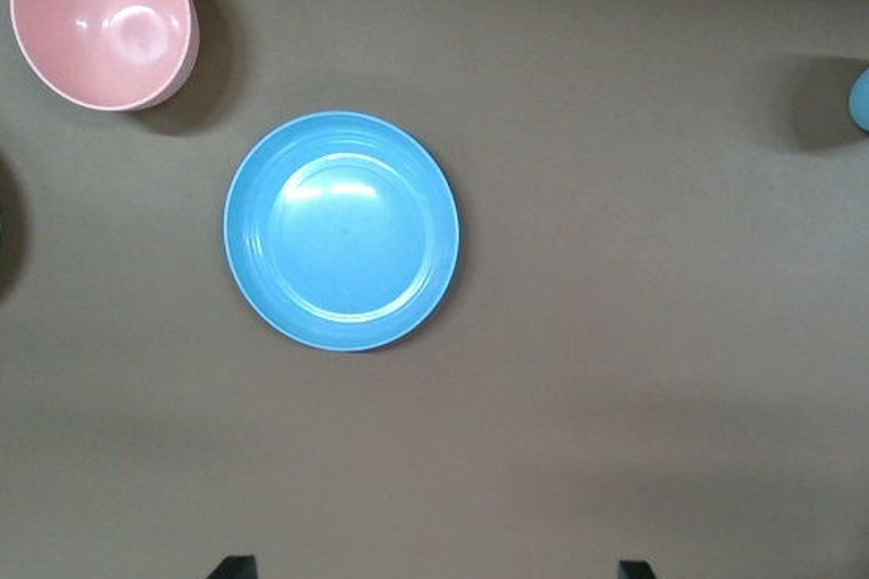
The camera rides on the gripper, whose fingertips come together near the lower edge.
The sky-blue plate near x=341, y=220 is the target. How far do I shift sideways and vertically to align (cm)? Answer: 10.9 cm to the left, then 13.1 cm up
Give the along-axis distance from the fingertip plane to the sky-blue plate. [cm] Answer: Around 38.3 cm
